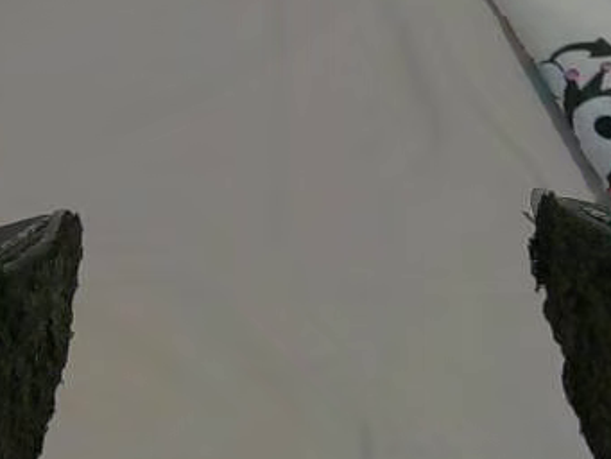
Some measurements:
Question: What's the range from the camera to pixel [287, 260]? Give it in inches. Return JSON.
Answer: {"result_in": 19}

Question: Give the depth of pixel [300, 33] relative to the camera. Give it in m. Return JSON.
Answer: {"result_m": 0.64}

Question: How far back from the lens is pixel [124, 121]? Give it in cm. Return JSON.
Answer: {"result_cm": 55}

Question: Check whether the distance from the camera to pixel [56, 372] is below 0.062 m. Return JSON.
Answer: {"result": false}

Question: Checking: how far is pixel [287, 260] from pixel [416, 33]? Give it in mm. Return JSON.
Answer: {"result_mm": 284}

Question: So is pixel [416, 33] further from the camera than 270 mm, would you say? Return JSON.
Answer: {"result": true}

